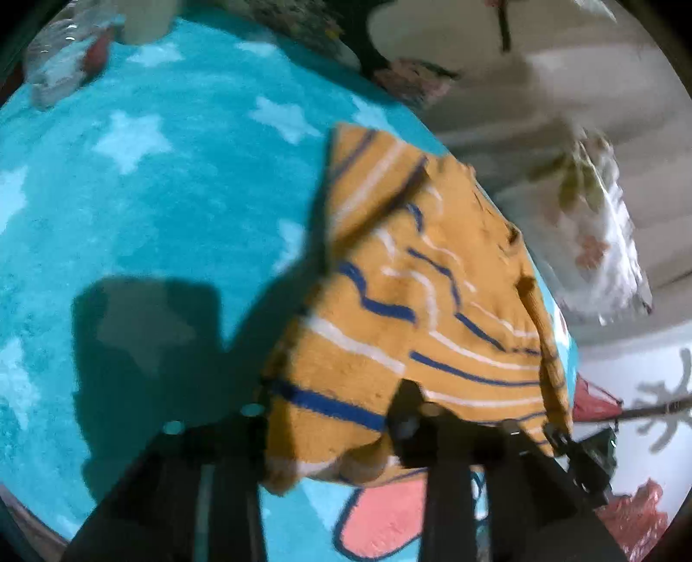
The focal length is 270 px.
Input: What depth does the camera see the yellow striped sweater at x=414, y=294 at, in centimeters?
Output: around 12.6cm
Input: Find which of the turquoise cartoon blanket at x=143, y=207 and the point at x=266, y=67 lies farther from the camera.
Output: the point at x=266, y=67
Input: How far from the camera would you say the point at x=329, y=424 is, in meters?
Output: around 0.078m
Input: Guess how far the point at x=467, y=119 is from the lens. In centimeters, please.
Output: around 28.6cm
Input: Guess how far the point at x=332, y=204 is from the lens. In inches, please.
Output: around 6.1in
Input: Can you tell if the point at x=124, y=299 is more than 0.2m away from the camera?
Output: no
